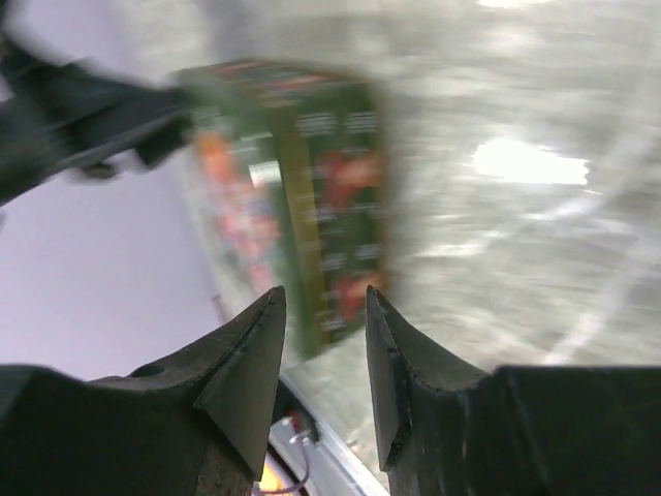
Query: Could you estimate how far the point at <97, 142> is from the camera?
Result: The depth is 25.5 cm.
Query: How far does the camera sit from the point at <461, 155>?
Result: That's 18.5 cm.
Query: What distance is the point at <546, 103> from the camera at?
Result: It's roughly 14.4 cm from the lens.
Query: For this image, is the camera closer to the point at <522, 129> or not, when compared with the point at <464, 207>? Yes or no?
Result: Yes.
Query: camera to the point at <245, 192> distance pls
Result: 24.1 cm or so.
Query: Checking: how far is the point at <485, 198> from my camera right now?
Result: It's 18.4 cm away.
